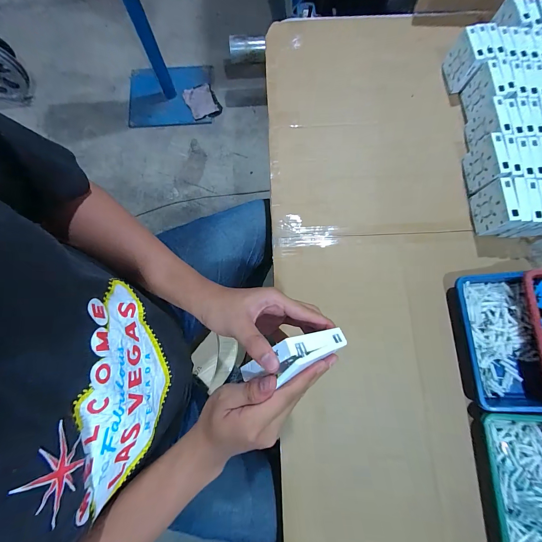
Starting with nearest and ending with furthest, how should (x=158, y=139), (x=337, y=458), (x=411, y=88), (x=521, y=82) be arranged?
(x=337, y=458) → (x=521, y=82) → (x=411, y=88) → (x=158, y=139)

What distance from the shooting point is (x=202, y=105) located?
1.50 metres

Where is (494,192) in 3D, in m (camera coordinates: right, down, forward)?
(0.424, -0.148, 0.520)

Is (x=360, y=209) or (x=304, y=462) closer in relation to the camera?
(x=304, y=462)

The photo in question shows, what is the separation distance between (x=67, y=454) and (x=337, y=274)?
0.50m

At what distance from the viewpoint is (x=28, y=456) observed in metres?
0.18

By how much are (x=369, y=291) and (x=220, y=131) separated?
51.12 inches

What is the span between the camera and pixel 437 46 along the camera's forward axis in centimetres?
66.6

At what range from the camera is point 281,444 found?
490 mm

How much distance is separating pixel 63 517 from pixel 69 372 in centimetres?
10.3

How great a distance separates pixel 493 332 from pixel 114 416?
603 millimetres

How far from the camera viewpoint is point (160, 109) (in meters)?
1.51

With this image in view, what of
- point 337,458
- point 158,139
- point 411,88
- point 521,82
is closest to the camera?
point 337,458

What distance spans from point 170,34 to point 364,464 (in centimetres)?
242.6

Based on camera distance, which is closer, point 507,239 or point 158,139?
point 507,239

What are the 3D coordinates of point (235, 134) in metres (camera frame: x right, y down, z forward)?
(-0.188, -0.730, 1.470)

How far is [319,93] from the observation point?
25.29 inches

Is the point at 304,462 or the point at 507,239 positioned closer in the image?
the point at 304,462

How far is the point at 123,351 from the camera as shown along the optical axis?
0.904ft

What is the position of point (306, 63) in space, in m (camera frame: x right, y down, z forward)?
(0.084, -0.498, 0.659)

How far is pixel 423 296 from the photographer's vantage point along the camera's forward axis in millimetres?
560

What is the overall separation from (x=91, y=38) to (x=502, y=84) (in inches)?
85.79

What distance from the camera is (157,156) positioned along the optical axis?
4.788 ft
